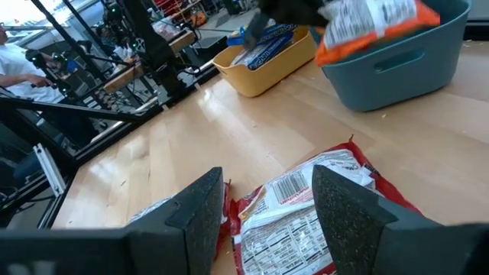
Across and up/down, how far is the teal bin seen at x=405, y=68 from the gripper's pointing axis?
Right by 6.2 inches, up by 1.3 inches
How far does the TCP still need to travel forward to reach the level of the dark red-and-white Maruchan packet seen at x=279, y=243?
2.2 inches
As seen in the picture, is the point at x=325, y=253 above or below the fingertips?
Below
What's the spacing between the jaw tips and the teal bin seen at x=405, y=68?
9.1 inches
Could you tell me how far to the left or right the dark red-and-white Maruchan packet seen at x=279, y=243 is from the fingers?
Right by 0.7 inches
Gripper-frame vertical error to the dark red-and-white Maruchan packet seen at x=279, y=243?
Down by 3.6 inches
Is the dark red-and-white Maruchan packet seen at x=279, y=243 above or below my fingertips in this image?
Below
